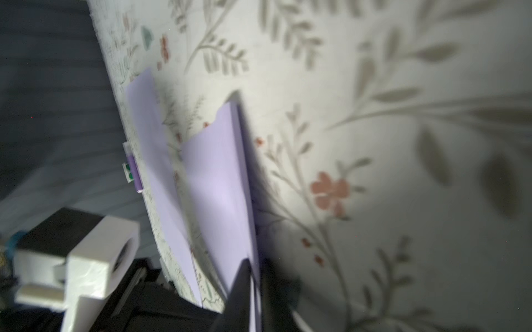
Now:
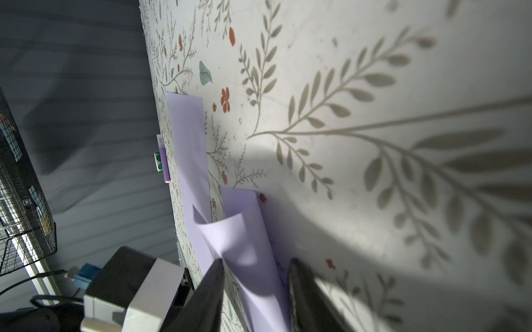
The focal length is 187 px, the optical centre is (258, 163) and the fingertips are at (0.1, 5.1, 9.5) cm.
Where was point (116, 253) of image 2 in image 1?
[55, 213]
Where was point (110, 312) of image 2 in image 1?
[50, 269]
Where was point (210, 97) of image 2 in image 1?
[154, 58]
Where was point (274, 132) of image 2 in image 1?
[201, 43]
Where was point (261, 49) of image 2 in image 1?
out of view
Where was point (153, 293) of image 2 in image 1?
[100, 243]
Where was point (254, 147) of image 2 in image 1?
[191, 77]
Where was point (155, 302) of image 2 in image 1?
[102, 250]
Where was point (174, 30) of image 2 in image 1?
[119, 13]
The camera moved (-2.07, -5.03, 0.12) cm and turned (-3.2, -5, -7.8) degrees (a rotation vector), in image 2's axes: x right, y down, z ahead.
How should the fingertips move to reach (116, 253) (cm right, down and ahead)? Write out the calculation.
Match in image 1: (55, 213)
Lens distortion: small
Without the rotation = (55, 213) rotated by (3.2, 5, 7.8) degrees = (85, 174)
Parallax in y = 174 - 253 = -79 px
Pixels from centre = 174 - 163 = 11 px
Depth = (focal length × move down - pixels from centre × move ahead) / parallax = (187 × (-5.03) - 11 × 0.12) / (-79) = (-940.61 - 1.32) / (-79) = -941.93 / (-79) = 11.9 cm
Right of the camera ≈ -9.0 cm
Down from the camera ≈ 5.4 cm
From the fingertips = (right, down, depth) - fingertips = (-9.0, 5.4, 11.9) - (0.1, 5.1, 9.5) = (-9.1, 0.3, 2.4) cm
Between the fingers? no
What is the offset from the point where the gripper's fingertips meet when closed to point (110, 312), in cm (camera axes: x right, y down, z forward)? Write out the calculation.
Match in image 1: (50, 269)
Lens distortion: small
Without the rotation = (50, 269) rotated by (3.2, 5, 7.8) degrees = (78, 223)
Parallax in y = 223 - 312 = -89 px
Pixels from centre = 223 - 163 = 60 px
Depth = (focal length × move down - pixels from centre × move ahead) / parallax = (187 × (-5.03) - 60 × 0.12) / (-89) = (-940.61 - 7.2) / (-89) = -947.81 / (-89) = 10.6 cm
Right of the camera ≈ -8.4 cm
Down from the camera ≈ 8.0 cm
From the fingertips = (right, down, depth) - fingertips = (-8.4, 8.0, 10.6) - (0.1, 5.1, 9.5) = (-8.5, 2.9, 1.1) cm
Between the fingers? no
